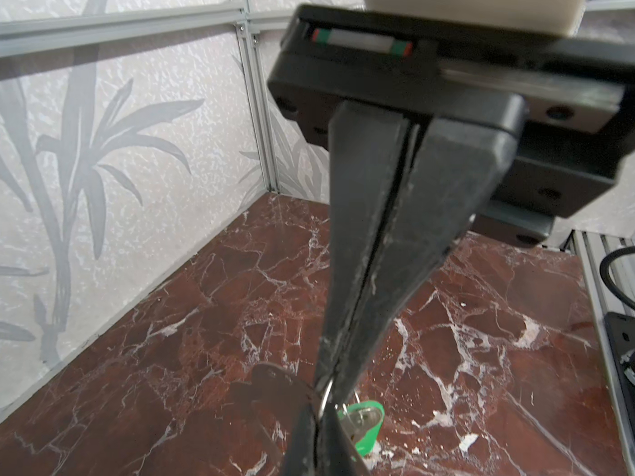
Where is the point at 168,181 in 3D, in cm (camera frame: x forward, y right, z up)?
(61.8, -30.0, 10.5)

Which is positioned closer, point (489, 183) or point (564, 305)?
point (489, 183)

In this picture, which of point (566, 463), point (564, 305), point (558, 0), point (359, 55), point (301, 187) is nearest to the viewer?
point (558, 0)

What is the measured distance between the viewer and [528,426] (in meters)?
0.352

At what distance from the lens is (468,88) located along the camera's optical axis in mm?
74

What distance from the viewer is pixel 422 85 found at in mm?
78

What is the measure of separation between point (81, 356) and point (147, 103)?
412mm

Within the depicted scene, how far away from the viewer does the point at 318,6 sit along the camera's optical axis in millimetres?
93

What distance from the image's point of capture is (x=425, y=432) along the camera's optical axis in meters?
0.355

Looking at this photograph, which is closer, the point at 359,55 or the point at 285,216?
the point at 359,55

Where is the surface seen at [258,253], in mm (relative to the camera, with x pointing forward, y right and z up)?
(639, -124, -31)

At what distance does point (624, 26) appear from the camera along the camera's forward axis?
1.466 feet

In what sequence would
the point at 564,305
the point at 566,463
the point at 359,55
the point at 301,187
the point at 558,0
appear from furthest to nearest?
the point at 301,187 → the point at 564,305 → the point at 566,463 → the point at 359,55 → the point at 558,0

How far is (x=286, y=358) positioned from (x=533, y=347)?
353mm

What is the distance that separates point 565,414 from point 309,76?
47.1 cm

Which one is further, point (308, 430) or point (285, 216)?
point (285, 216)

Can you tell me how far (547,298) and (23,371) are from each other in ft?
2.695

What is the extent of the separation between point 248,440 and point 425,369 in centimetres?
24.6

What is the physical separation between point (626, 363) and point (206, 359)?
1.879 ft

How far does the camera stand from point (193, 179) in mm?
674

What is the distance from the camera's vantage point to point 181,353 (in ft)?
1.525

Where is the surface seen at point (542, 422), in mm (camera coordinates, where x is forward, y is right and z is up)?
(354, 267, -206)

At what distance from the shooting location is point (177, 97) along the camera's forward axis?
60.2 centimetres
